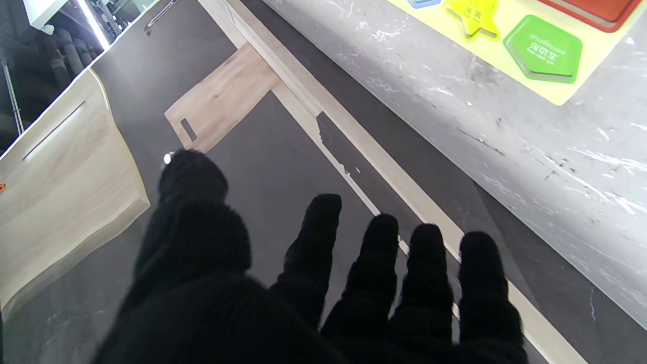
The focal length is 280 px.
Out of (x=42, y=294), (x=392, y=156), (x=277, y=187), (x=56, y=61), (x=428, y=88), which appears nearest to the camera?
(x=428, y=88)

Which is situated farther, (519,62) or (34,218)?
(34,218)

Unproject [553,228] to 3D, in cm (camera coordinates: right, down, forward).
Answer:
(29.1, 6.4, 34.9)

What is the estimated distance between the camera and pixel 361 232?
53.0 centimetres

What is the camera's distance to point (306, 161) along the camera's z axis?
59.8 centimetres

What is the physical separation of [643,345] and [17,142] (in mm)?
1477

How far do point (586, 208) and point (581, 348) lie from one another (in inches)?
9.96

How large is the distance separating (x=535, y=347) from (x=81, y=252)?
0.922 m

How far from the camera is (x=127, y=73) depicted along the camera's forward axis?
2.625 ft

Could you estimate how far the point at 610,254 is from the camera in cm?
28.3

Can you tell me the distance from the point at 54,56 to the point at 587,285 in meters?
3.611

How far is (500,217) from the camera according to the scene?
443mm

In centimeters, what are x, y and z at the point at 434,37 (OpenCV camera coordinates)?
(10.1, -13.0, 25.4)

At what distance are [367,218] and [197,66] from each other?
0.620 metres

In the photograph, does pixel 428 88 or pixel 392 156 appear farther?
pixel 392 156

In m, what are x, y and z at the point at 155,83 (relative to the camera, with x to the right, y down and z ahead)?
(-0.477, -0.266, 0.766)

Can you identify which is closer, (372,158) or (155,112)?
(372,158)

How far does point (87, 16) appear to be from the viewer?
2.688 metres

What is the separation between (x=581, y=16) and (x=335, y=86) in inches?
20.05

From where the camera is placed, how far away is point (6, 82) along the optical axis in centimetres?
196.9

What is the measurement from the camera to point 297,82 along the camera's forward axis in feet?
2.134

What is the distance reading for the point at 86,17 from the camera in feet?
8.861

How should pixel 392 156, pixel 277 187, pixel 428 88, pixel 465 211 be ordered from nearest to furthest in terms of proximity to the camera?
pixel 428 88
pixel 465 211
pixel 392 156
pixel 277 187
